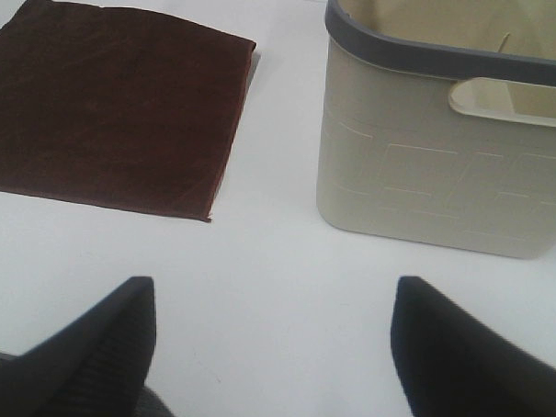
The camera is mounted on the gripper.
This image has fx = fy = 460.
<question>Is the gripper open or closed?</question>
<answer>The gripper is open, with a wide gap between its two dark fingers.</answer>
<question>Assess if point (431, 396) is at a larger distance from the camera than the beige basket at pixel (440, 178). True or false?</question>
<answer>False</answer>
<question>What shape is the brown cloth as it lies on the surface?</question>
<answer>The brown cloth is lying flat in a roughly rectangular shape.</answer>
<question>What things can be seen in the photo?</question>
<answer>A brown cloth, a beige basket with a grey rim, a white surface and the dark fingers of the gripper are in view.</answer>
